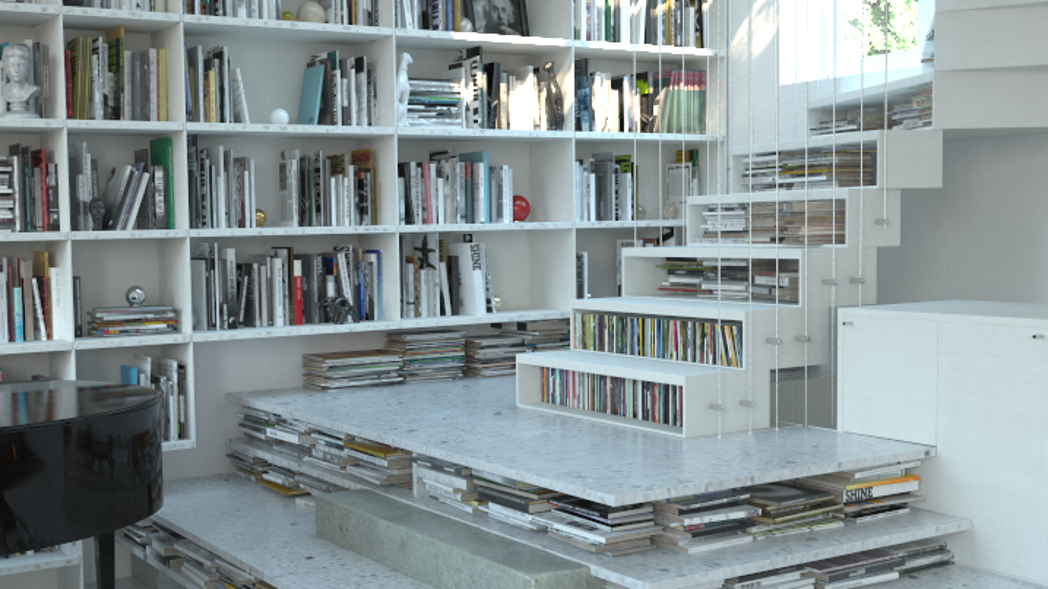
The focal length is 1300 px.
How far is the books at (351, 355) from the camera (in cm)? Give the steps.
Endpoints: (302, 358), (398, 355)
True span ≈ 37.8 cm
Span in pixels = √((398 − 302)² + (358 − 355)²) = 96 px
Depth = focal length × true span ÷ span in pixels = 1300 × 37.8 ÷ 96 = 511.9 cm
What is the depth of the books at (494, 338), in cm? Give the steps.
Endpoints: (464, 339), (523, 339)
True span ≈ 24.7 cm
Span in pixels = 523 − 464 = 59 px
Depth = focal length × true span ÷ span in pixels = 1300 × 24.7 ÷ 59 = 544.2 cm
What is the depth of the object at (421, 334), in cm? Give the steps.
Endpoints: (386, 337), (463, 334)
True span ≈ 31.2 cm
Span in pixels = √((463 − 386)² + (337 − 334)²) = 77 px
Depth = focal length × true span ÷ span in pixels = 1300 × 31.2 ÷ 77 = 526.8 cm
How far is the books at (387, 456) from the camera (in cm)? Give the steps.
Endpoints: (349, 449), (410, 457)
True span ≈ 19.4 cm
Span in pixels = √((410 − 349)² + (457 − 449)²) = 62 px
Depth = focal length × true span ÷ span in pixels = 1300 × 19.4 ÷ 62 = 406.8 cm
